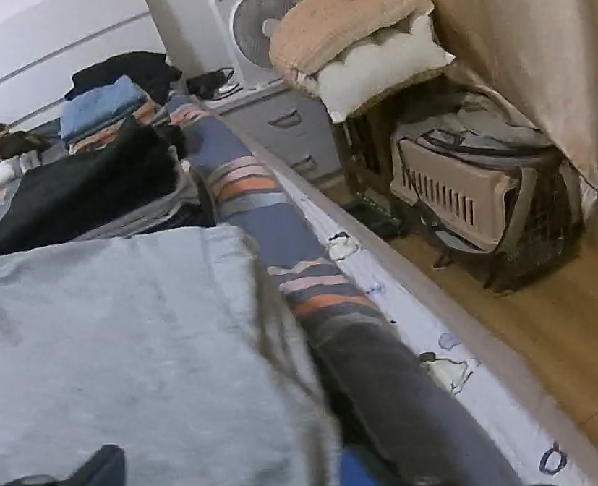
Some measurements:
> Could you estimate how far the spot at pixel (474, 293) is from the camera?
About 113.8 centimeters
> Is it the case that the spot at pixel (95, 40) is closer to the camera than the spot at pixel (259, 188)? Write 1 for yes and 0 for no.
0
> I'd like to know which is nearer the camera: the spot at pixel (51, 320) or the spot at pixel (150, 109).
The spot at pixel (51, 320)
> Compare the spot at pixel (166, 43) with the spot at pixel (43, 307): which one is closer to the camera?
The spot at pixel (43, 307)
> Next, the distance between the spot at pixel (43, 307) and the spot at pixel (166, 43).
About 164.2 centimeters
